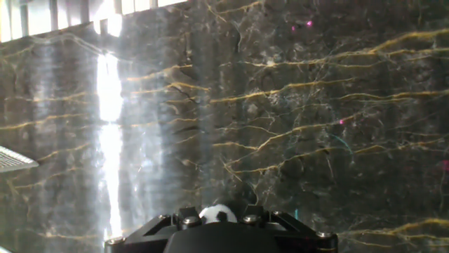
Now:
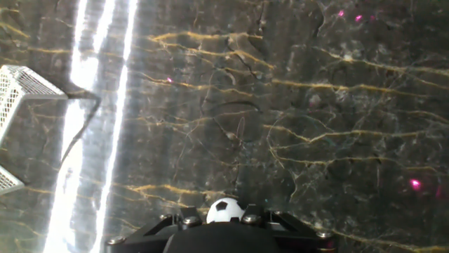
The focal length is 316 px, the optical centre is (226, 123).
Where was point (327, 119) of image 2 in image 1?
[268, 124]
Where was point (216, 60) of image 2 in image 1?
[157, 96]
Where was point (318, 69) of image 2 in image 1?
[248, 81]
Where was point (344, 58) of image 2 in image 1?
[268, 65]
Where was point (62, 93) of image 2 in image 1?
[31, 162]
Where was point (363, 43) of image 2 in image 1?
[280, 47]
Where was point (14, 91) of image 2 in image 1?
out of view
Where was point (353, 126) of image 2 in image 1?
[293, 124]
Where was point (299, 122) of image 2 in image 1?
[243, 134]
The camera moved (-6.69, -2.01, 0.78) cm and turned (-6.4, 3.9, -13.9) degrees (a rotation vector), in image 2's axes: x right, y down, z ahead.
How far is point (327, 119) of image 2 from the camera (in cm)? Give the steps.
In image 1: (268, 124)
Lens distortion: small
Without the rotation = (268, 124) rotated by (6.4, -3.9, 13.9) degrees = (249, 96)
Disparity in x = 249 - 327 = -78 px
Pixels from centre = 249 - 226 = 23 px
Depth = (focal length × move right - pixels from centre × move ahead) / disparity = (316 × (-6.69) - 23 × 0.78) / (-78) = (-2114.04 - 17.94) / (-78) = -2131.98 / (-78) = 27.3 cm
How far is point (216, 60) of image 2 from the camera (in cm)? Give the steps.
In image 1: (157, 96)
Lens distortion: small
Without the rotation = (157, 96) rotated by (6.4, -3.9, 13.9) degrees = (146, 40)
Disparity in x = 146 - 216 = -70 px
Pixels from centre = 146 - 226 = -80 px
Depth = (focal length × move right - pixels from centre × move ahead) / disparity = (316 × (-6.69) - (-80) × 0.78) / (-70) = (-2114.04 - (-62.4)) / (-70) = -2051.64 / (-70) = 29.3 cm
